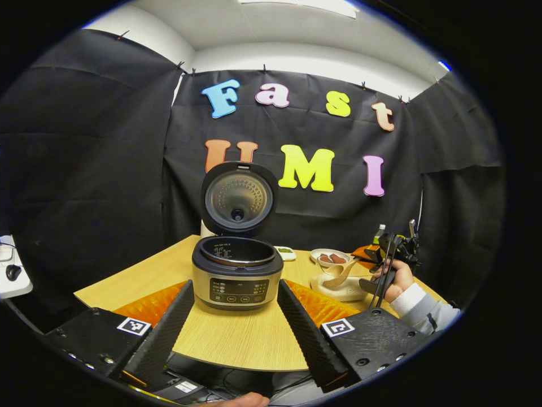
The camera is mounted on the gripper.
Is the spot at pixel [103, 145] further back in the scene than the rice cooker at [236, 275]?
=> yes
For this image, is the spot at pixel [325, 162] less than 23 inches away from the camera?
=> no
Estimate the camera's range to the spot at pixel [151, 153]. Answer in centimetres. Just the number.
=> 79.9
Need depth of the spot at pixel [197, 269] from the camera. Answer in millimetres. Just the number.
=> 317
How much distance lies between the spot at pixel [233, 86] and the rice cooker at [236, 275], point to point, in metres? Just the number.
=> 1.221
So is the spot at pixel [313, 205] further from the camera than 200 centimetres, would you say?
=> no
